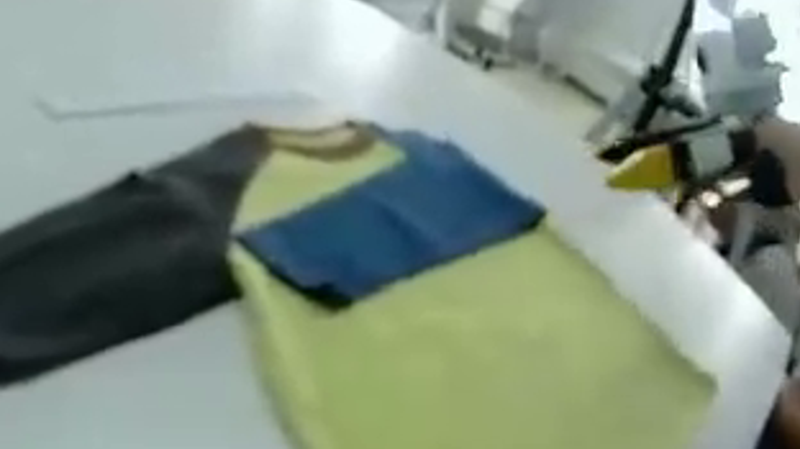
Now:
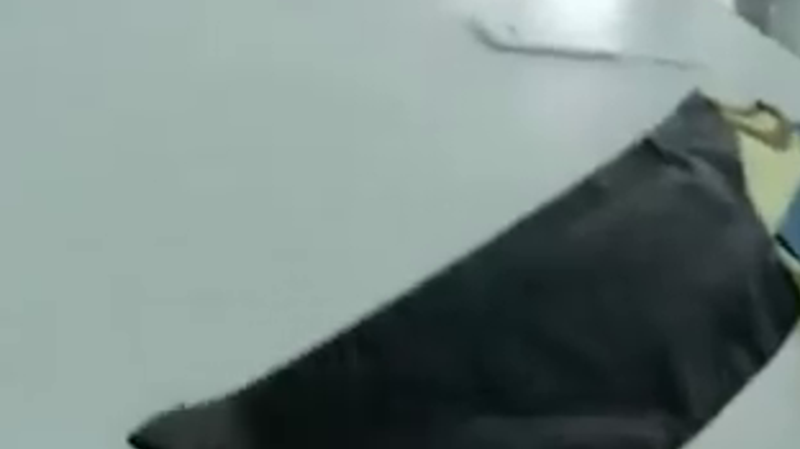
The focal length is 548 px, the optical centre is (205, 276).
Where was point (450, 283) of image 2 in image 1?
out of view
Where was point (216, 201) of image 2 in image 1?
out of view
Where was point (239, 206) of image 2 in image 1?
out of view
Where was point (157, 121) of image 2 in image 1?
out of view
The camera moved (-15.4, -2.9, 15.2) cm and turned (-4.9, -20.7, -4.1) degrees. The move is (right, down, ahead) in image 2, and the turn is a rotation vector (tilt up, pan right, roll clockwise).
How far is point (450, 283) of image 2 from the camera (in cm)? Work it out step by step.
Match in image 1: out of view, so can't triangulate
Depth ≈ 18.0 cm
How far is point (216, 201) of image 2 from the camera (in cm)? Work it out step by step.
Match in image 1: out of view, so can't triangulate
Depth ≈ 22.6 cm
